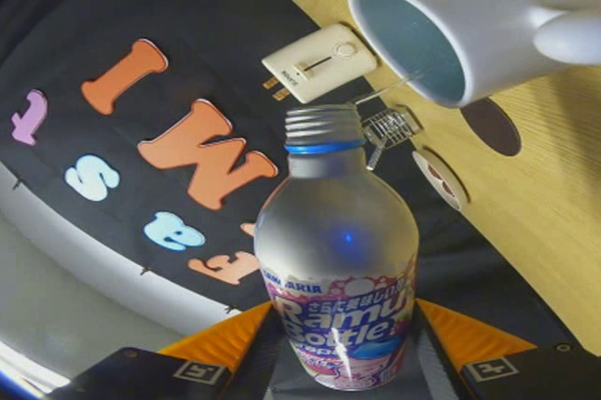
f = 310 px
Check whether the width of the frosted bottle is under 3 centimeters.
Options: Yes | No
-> No
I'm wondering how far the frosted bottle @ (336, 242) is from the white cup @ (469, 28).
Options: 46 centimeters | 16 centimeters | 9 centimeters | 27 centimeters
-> 9 centimeters
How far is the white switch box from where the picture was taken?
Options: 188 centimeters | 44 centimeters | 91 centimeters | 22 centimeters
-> 44 centimeters
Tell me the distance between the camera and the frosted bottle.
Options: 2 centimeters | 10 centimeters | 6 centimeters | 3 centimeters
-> 10 centimeters
